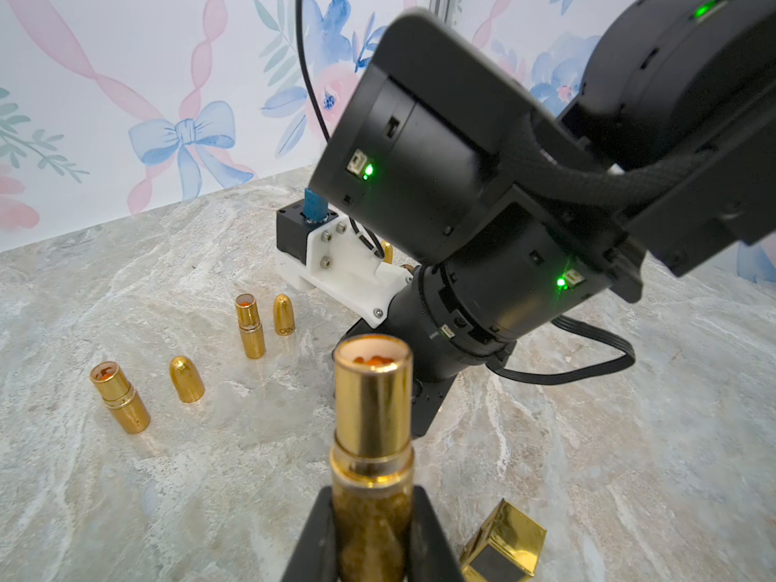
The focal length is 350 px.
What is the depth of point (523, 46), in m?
0.60
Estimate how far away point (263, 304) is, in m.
0.37
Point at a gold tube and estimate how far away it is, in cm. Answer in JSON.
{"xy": [371, 458], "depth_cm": 7.3}
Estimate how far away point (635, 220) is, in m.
0.11
